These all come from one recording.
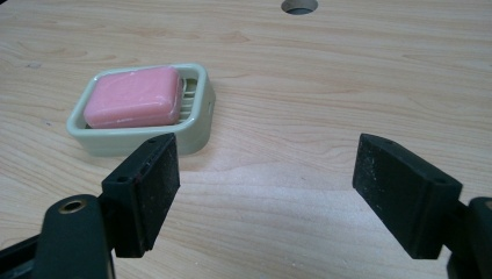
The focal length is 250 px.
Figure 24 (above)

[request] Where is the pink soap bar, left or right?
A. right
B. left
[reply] B. left
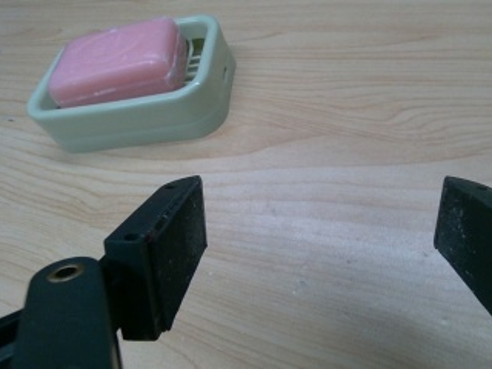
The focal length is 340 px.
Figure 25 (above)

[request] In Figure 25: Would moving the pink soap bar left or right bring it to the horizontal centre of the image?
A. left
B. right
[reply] B. right
